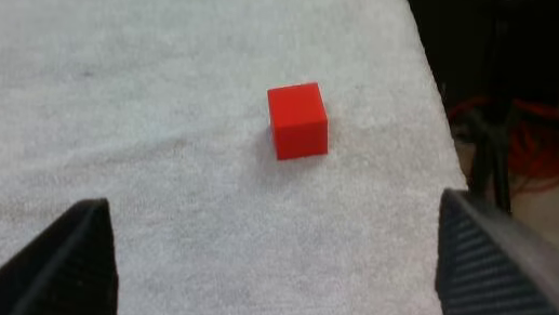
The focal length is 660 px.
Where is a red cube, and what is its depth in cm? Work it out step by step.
Location: (297, 109)
Endpoints: (293, 85), (304, 156)
Size in the image = √((304 − 293)² + (156 − 85)²) = 72 px
True size ≈ 5.4 cm
Distance = focal length × true size / size in the image = 660 × 5.4 / 72 = 49.5 cm
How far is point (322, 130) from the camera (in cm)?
48.3
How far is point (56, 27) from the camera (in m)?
0.636
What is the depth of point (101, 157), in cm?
51.9
